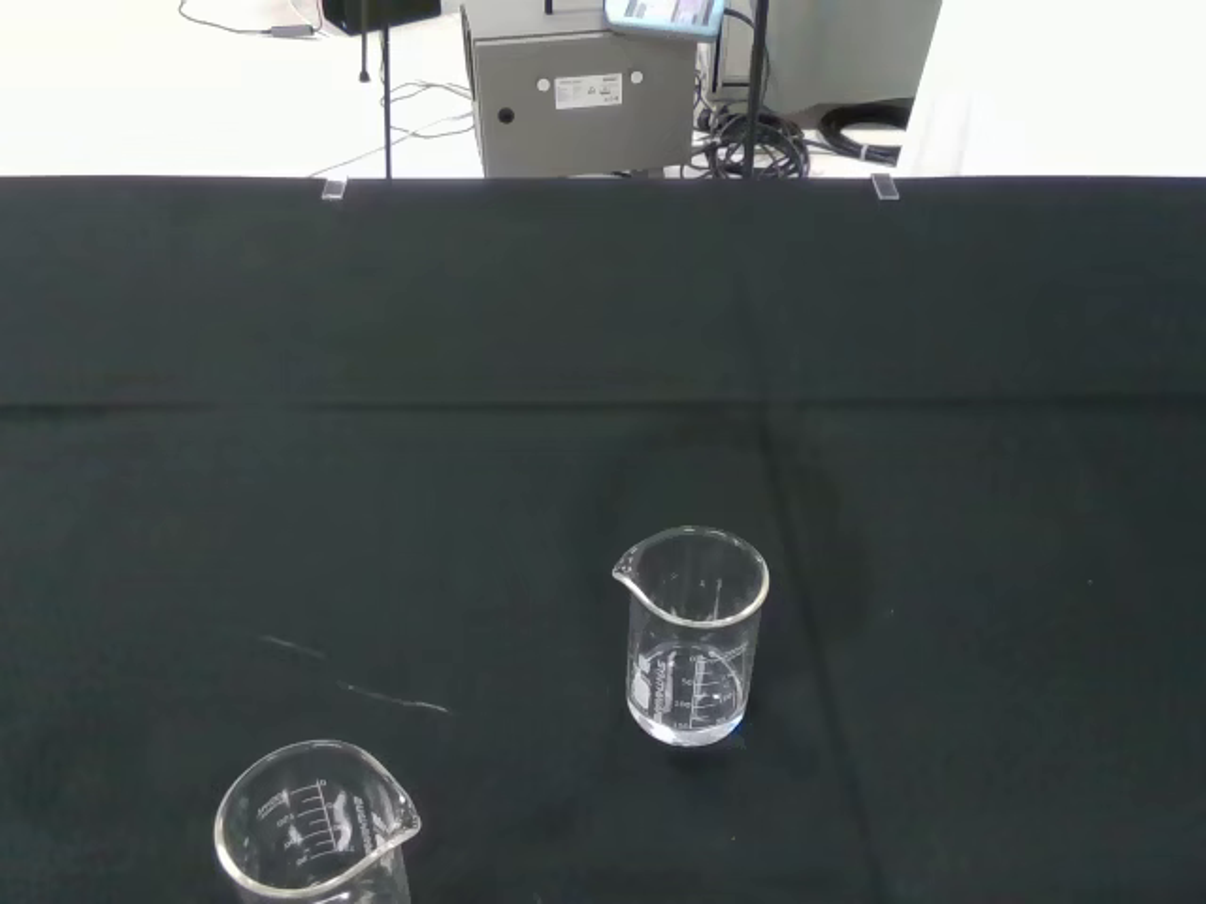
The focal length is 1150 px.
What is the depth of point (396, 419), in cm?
78.6
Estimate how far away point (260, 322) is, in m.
0.867
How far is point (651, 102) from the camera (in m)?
2.278
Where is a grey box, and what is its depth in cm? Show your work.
Location: (575, 85)
Opposite edges: (472, 88), (694, 88)
Apparent size = 694 - 472 = 222 px
Actual size ≈ 43.4 cm
Depth = focal length · actual size / apparent size = 1150 · 43.4 / 222 = 224.8 cm
